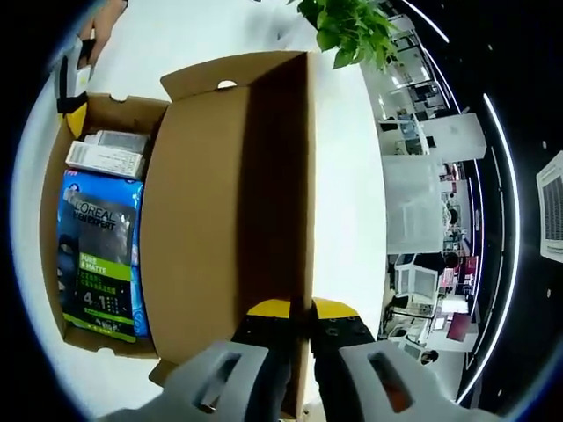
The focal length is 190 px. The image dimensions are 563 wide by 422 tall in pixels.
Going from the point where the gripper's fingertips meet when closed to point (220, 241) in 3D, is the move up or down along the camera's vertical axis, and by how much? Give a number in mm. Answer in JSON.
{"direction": "up", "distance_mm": 34}

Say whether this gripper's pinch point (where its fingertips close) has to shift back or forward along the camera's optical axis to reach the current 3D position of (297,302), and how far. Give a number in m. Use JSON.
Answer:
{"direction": "back", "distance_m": 0.031}

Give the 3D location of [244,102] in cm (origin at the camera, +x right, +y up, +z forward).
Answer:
(-4.6, 10.8, 15.1)

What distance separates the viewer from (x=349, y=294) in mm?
524

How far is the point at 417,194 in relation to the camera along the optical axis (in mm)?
755

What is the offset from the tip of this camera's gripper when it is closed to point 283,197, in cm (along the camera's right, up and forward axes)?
(-1.7, 6.8, 0.9)

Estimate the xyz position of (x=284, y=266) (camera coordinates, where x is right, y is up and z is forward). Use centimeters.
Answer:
(-0.5, -3.8, 13.0)

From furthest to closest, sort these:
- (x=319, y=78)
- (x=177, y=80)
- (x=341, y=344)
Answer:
1. (x=319, y=78)
2. (x=177, y=80)
3. (x=341, y=344)

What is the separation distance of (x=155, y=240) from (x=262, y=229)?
108 millimetres

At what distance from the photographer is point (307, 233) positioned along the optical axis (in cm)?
10.0

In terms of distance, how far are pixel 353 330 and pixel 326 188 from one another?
0.42m

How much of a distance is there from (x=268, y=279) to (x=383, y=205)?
28.32 inches

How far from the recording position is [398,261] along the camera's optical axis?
6.971 feet

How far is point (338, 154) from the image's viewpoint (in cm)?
51.0

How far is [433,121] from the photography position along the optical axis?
3.07 meters

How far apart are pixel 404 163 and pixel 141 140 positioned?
3.248 feet

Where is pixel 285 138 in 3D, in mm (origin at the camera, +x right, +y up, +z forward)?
(-5, 62, 142)

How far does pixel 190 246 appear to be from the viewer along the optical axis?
0.450ft

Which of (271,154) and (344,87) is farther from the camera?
(344,87)

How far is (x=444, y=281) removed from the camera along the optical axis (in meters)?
2.27

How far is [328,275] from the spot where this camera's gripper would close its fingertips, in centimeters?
35.6

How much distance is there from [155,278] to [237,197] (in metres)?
0.12

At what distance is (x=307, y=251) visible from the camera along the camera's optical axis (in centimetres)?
9.8

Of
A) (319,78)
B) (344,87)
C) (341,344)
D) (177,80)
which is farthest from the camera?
(344,87)

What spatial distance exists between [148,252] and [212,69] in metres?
0.19

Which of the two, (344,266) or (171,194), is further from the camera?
(344,266)

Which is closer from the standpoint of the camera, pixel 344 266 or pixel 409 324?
pixel 344 266
